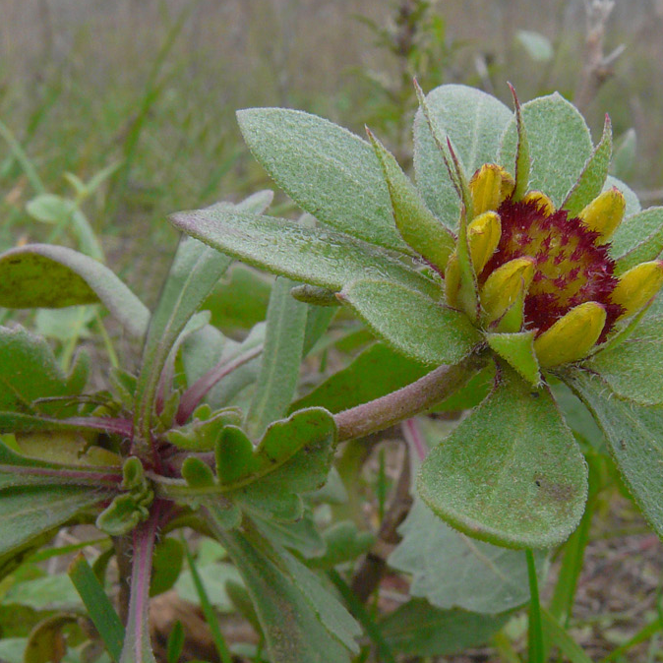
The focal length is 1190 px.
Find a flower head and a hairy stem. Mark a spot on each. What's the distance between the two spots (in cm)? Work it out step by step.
Flower head: at (546, 266), depth: about 14.2 cm
Hairy stem: at (406, 399), depth: about 15.0 cm
Offset in the image plane: about 2.3 cm
Depth offset = 15.0 - 14.2 = 0.8 cm
Distance = sqrt(offset in the image plane^2 + depth offset^2) = sqrt(2.3^2 + 0.8^2) = 2.4 cm
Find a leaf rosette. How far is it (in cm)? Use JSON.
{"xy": [536, 323], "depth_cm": 14.5}
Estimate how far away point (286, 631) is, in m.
0.167
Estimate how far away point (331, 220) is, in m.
0.147
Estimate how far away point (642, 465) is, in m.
0.146
